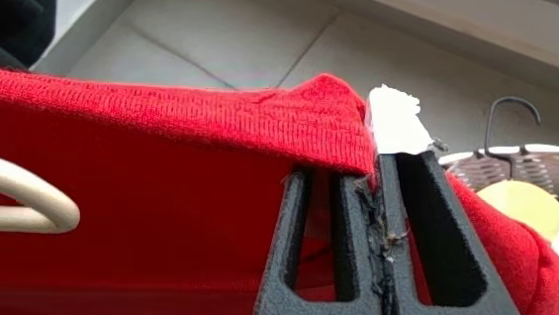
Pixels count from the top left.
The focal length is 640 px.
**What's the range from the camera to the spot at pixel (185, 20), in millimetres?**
1483 mm

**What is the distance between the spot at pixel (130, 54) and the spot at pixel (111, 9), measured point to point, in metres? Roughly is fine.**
0.15 m

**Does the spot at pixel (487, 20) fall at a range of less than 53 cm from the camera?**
no

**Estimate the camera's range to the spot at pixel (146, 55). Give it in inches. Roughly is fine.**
58 in

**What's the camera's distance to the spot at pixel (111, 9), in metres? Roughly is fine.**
1.58 m

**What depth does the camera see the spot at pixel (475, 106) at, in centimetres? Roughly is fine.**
101 cm

